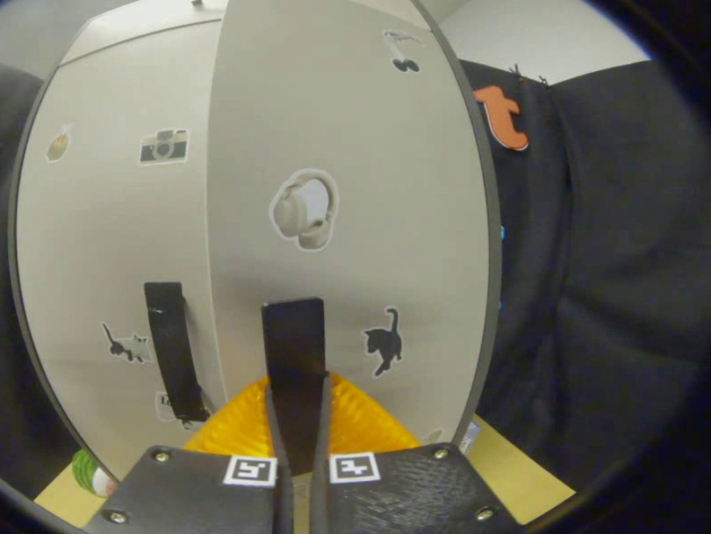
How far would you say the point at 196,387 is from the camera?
0.182m

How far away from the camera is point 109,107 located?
0.163 m

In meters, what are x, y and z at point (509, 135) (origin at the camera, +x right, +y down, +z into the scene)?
(0.544, -0.482, 0.786)

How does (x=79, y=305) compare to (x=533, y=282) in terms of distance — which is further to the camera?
(x=533, y=282)

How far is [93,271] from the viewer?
0.175 m

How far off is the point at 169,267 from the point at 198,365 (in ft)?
0.321

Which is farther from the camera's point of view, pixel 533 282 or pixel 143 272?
pixel 533 282

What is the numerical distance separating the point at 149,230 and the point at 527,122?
1152 mm

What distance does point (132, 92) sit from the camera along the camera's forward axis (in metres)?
0.169

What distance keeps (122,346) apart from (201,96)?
27.1 cm

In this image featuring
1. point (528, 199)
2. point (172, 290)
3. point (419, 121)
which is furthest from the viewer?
point (528, 199)

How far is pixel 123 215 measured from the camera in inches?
7.14

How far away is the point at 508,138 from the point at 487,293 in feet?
2.708

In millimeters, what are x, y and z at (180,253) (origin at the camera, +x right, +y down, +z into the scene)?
(-136, -12, 197)

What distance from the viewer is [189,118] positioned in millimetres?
192

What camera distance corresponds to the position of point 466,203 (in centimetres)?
24.8

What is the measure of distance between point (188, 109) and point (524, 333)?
1.148 m

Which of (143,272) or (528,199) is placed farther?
(528,199)

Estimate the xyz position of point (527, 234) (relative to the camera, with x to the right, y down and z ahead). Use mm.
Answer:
(578, -114, 838)

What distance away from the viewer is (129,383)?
190mm

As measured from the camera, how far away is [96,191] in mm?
171

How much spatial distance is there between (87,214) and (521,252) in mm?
1034

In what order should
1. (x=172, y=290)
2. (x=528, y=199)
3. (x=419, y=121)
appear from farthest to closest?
(x=528, y=199)
(x=419, y=121)
(x=172, y=290)
